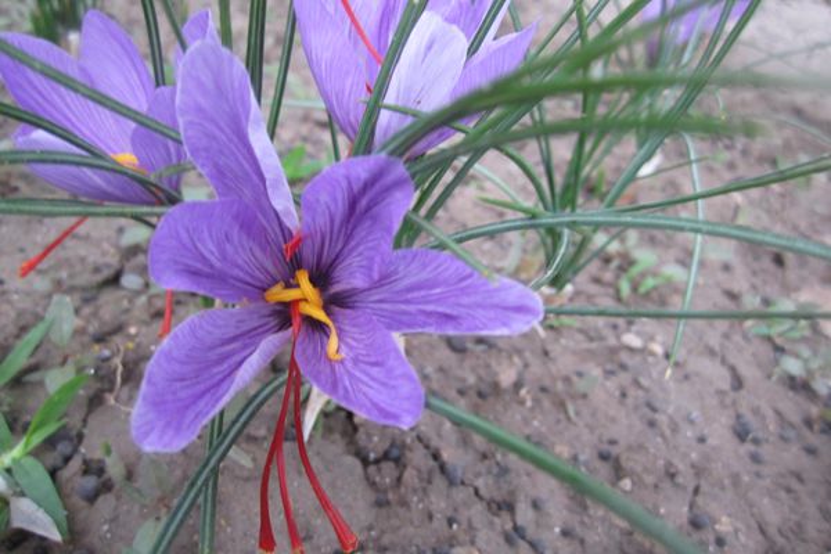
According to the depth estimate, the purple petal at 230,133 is 0.117 m from the camera.
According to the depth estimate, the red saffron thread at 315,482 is 0.127 m from the camera.
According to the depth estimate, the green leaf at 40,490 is 0.167 m from the camera.
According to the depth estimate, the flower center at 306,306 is 0.125 m from the camera.
